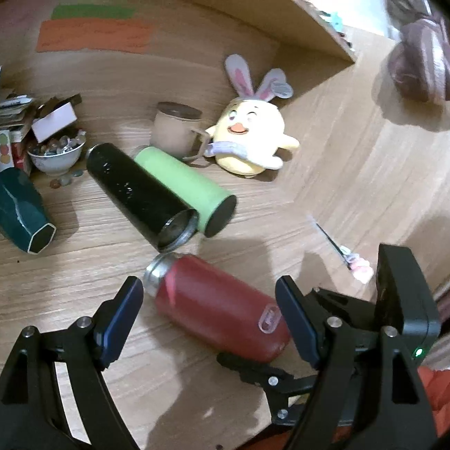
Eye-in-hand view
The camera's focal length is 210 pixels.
Question: Against the black tumbler near x=161, y=216 as a reference, what is the depth of the beige mug near x=176, y=128 relative to the camera? Answer farther or closer.
Answer: Farther

Question: Is a finger opening of 10 cm wide enough for the black tumbler near x=161, y=216? True or false?
Answer: True

Question: To get to the black tumbler near x=161, y=216, does the beige mug near x=176, y=128 need to travel up or down in the frame?
Answer: Down

Question: Imagine sliding the green tumbler near x=214, y=204 to where the black tumbler near x=161, y=216 is: how far left/right, up/down and forward/back does it go, by the camera's axes? Measure in centimeters.
Answer: Left by 5.6 cm, down by 1.6 cm, back by 4.0 cm

